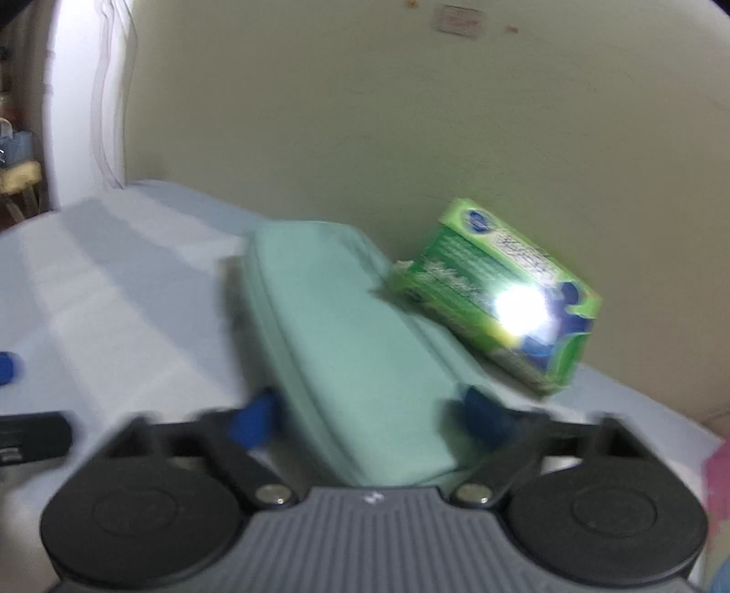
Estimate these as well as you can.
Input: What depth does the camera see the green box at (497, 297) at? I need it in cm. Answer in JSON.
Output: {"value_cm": 17.6}
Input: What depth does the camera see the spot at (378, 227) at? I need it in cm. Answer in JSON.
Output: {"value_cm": 25.6}
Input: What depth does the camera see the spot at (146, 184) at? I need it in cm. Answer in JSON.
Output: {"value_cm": 32.9}
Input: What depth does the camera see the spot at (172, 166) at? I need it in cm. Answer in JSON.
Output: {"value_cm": 34.6}
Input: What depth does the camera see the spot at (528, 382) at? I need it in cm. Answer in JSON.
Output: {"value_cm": 17.1}
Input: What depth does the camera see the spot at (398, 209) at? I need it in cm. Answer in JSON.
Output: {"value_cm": 24.1}
